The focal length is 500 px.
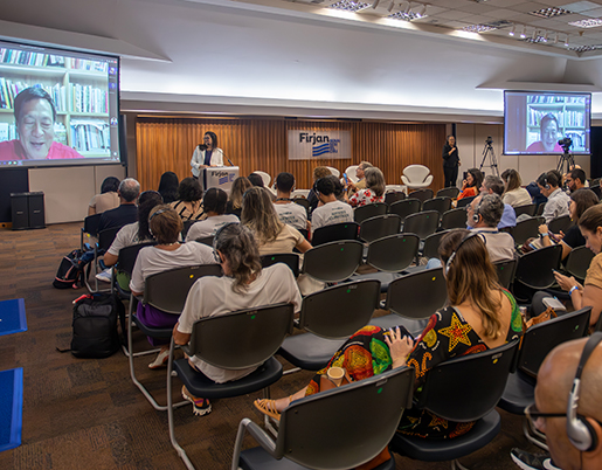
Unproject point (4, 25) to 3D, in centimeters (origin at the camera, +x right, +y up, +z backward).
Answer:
(-379, 268, -640)

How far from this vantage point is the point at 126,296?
4219 mm

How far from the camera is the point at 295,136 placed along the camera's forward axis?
14.9m

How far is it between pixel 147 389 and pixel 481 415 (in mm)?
2434

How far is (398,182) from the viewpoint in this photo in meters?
17.2

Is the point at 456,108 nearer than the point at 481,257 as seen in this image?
No

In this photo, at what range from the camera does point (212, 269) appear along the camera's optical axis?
11.1ft

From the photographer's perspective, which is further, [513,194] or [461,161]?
[461,161]

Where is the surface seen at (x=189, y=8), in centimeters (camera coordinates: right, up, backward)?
(-197, 402, -886)

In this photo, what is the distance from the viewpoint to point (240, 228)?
9.08 ft

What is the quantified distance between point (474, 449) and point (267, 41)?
9.84 m

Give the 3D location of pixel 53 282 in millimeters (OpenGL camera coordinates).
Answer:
(-3244, -620, -6574)

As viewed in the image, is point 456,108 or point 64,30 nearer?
point 64,30

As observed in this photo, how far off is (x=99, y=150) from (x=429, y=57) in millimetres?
8778

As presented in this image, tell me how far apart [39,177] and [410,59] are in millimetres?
9419

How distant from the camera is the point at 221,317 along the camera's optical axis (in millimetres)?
2487

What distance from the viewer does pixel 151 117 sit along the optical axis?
12.9 m

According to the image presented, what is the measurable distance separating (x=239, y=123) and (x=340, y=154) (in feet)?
11.5

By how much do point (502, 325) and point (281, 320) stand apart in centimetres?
112

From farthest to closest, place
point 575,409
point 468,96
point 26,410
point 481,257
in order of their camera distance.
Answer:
point 468,96 → point 26,410 → point 481,257 → point 575,409

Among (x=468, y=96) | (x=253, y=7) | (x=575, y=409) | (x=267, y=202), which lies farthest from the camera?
(x=468, y=96)

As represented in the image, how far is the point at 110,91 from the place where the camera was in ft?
24.9

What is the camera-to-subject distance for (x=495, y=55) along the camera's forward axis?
43.8ft
